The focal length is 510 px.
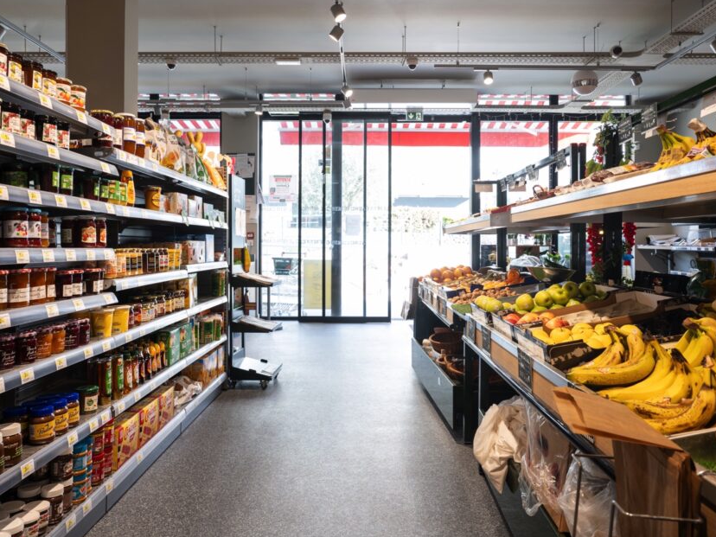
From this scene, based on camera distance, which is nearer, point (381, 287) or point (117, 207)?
point (117, 207)

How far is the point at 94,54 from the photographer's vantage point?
3835 millimetres

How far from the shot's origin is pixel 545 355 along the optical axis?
1.82m

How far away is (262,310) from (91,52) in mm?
6307

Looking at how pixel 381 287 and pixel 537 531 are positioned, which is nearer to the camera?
pixel 537 531

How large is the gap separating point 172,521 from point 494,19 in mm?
6202

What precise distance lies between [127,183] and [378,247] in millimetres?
6765

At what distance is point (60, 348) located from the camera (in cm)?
242

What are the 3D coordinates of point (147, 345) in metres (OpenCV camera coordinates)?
(-1.40, 0.51, 3.44)

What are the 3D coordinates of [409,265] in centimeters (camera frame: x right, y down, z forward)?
(104, -7, 1021)

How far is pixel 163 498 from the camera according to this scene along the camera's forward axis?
2782 millimetres

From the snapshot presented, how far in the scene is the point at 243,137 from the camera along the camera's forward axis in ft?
30.5

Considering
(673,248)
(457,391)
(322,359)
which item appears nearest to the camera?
(457,391)

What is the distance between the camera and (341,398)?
15.0ft

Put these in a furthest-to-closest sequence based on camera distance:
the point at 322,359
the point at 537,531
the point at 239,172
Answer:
the point at 239,172 → the point at 322,359 → the point at 537,531

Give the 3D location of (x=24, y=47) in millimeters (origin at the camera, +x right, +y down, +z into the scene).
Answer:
(-4614, -3058, 7192)

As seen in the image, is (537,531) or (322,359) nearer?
(537,531)

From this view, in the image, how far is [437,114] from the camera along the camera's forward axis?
361 inches

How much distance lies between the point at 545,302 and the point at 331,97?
7192 mm

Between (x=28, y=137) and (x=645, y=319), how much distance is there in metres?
2.72

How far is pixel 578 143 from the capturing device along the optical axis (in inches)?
132

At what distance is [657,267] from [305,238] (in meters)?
6.13

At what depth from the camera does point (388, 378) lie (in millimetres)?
5267
